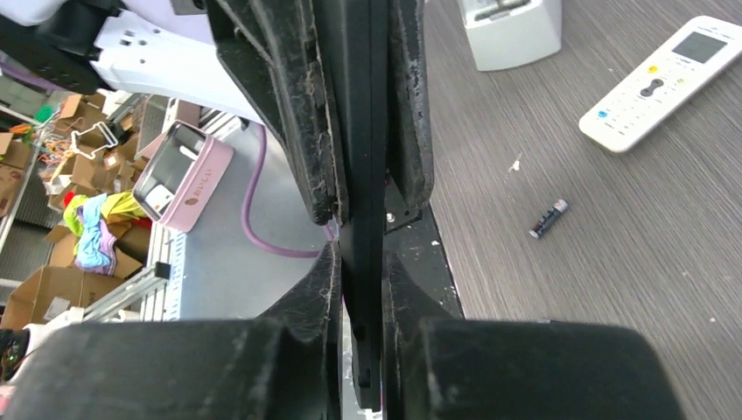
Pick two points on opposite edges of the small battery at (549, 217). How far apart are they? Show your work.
Actual span ≈ 4.2 cm
Opposite edges: (533, 236), (565, 201)
Span in the image = √((565 − 533)² + (236 − 201)²) = 47 px
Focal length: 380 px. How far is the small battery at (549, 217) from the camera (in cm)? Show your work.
Distance from the camera = focal length × actual span / span in the image = 380 × 4.2 / 47 = 34.0 cm
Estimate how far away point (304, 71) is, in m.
0.078
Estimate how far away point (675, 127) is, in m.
0.318
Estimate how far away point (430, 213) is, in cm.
42.4
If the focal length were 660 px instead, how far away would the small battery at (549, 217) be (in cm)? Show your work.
Distance from the camera = focal length × actual span / span in the image = 660 × 4.2 / 47 = 59.0 cm
